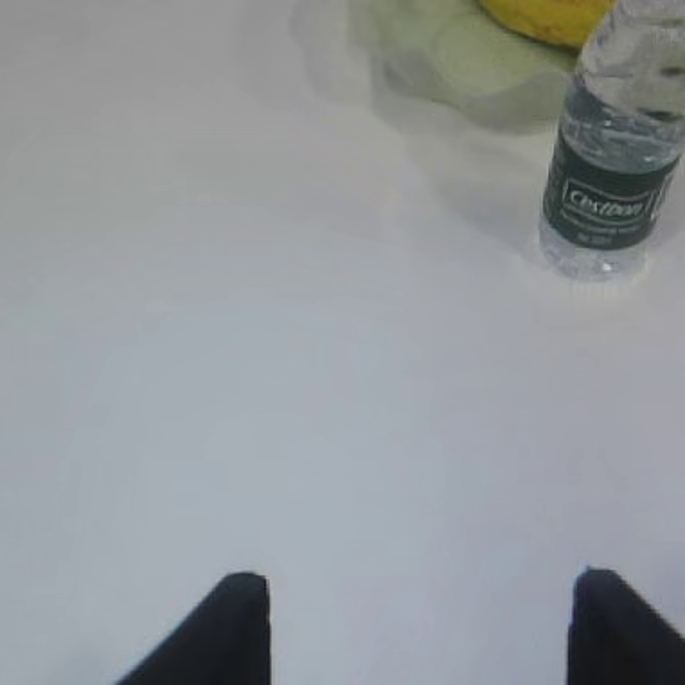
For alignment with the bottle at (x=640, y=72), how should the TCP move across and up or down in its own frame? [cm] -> right 9.7 / up 6.8
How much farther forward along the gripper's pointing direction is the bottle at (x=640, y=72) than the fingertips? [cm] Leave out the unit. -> 30.1
